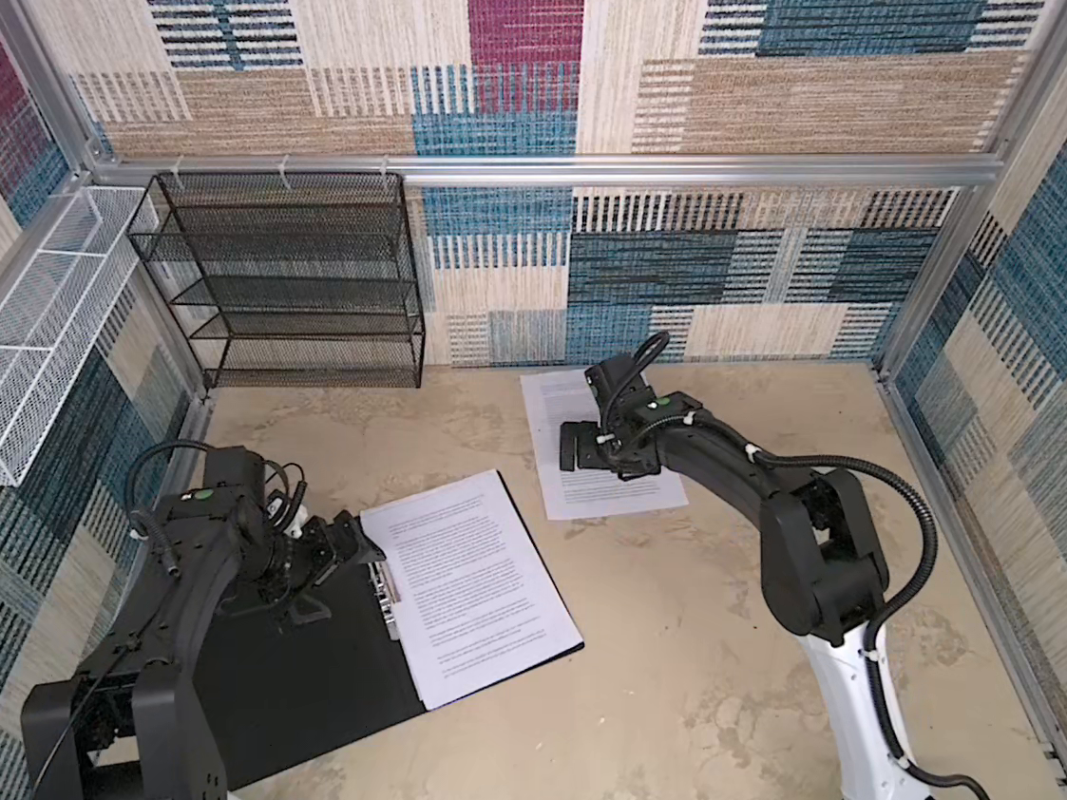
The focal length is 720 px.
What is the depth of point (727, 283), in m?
1.16
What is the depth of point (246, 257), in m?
1.09
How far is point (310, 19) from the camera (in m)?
0.83
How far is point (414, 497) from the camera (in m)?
1.07
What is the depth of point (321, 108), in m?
0.91
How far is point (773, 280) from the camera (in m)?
1.15
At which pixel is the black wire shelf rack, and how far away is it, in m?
(274, 279), 1.123 m
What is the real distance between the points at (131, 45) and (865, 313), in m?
1.12
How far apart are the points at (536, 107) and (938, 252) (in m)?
0.64
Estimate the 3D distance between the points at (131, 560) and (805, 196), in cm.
111.3
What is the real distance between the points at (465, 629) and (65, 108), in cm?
81.2
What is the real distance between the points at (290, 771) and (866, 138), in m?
1.08
